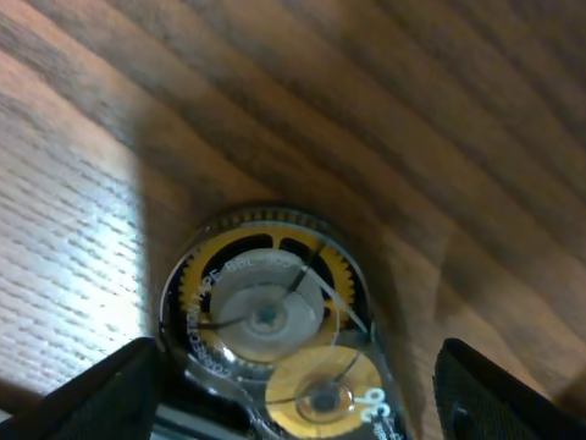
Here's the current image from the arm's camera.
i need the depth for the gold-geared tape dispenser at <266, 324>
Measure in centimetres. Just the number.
9.0

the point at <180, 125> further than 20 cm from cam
No

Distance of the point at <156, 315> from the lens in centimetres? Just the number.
10.2

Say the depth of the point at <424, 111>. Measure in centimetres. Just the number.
8.9

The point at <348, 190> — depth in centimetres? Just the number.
9.4

